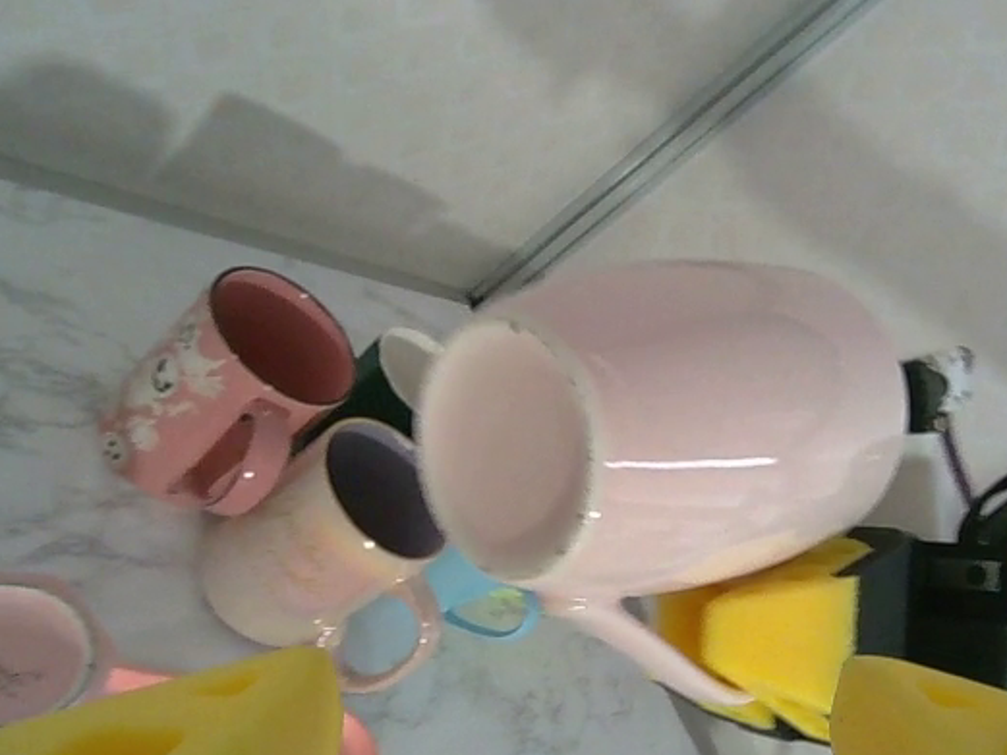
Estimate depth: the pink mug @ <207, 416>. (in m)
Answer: 0.371 m
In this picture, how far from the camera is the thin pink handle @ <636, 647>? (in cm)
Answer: 17.9 cm
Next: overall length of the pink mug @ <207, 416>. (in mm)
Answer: 138 mm
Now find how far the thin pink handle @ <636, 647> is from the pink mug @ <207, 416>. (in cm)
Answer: 28.3 cm
